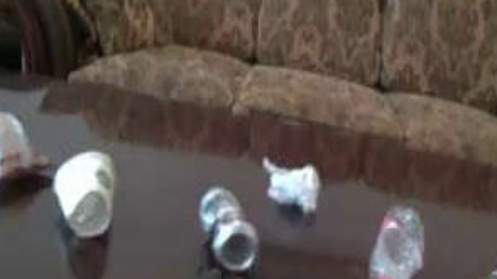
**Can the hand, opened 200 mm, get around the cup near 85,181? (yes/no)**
yes

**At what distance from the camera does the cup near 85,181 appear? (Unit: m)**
I'd say 0.77 m.

